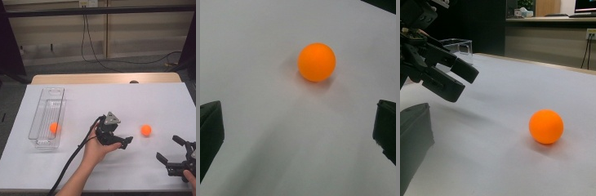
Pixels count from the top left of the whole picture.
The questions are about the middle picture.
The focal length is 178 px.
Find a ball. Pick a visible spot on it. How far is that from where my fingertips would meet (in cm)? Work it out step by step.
Where the fingertips would meet: at (296, 109), depth: about 11.4 cm
Ball: at (316, 62), depth: about 17.2 cm
Ahead = object depth - fingertip depth = 17.2 - 11.4 = 5.8 cm
Right of the fingertips: about 2.5 cm
Down from the fingertips: about -4.2 cm
Distance = sqrt(ahead^2 + right^2 + down^2) = sqrt(5.8^2 + 2.5^2 + (-4.2)^2) = 7.6 cm
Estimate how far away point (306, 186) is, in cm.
13.4
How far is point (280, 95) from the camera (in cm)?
18.1
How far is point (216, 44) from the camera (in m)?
0.214
